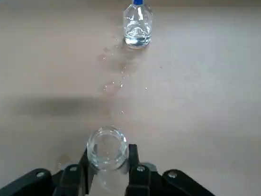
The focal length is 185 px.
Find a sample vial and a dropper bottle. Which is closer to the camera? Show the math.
Sample vial: pixel (106, 141), depth ≈ 14.2 cm
Dropper bottle: pixel (137, 27), depth ≈ 35.1 cm
Comparison: 14.2 < 35.1
Answer: sample vial
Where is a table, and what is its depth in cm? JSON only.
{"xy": [216, 82], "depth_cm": 32.6}
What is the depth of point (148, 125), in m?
0.29
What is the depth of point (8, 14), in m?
0.48
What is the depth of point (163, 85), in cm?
32.8
